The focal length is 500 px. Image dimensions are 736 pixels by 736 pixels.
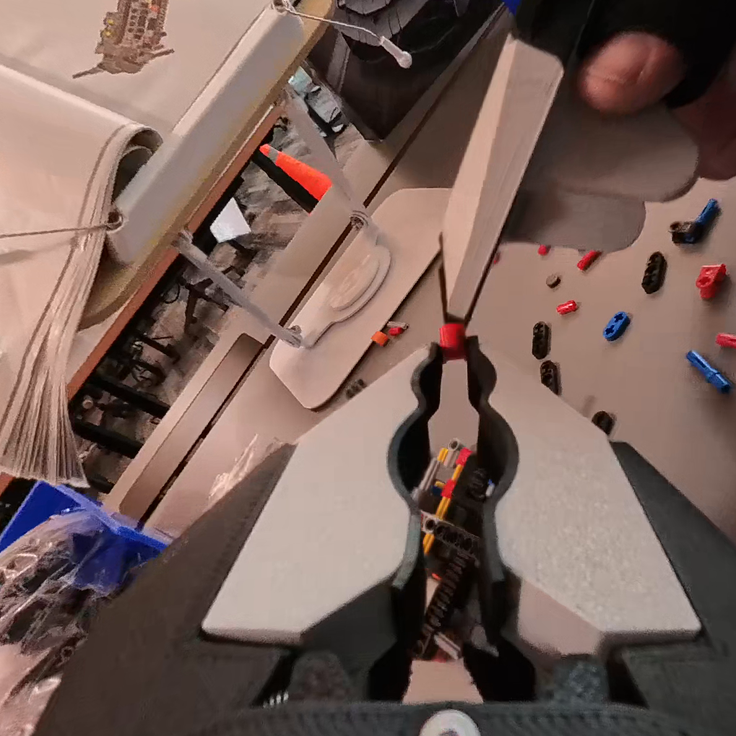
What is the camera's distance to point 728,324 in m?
0.186

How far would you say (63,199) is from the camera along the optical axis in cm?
32.6

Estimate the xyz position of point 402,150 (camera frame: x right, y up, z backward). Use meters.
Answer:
(0.050, 0.253, -0.607)

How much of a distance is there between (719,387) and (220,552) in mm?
183

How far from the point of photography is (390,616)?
6.9 centimetres

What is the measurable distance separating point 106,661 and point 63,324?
29.9 centimetres

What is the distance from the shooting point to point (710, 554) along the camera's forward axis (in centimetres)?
6.3

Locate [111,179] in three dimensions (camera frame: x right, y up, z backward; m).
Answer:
(-0.138, 0.104, -0.319)

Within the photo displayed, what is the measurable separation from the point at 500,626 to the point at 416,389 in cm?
5.3

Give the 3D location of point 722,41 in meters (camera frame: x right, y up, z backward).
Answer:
(0.083, 0.075, -0.107)

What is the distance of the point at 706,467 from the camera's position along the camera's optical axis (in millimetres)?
163

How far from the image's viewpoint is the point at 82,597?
0.993 ft

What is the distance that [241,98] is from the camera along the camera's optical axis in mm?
361

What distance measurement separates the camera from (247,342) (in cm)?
63.0

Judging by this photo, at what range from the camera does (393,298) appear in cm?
41.2
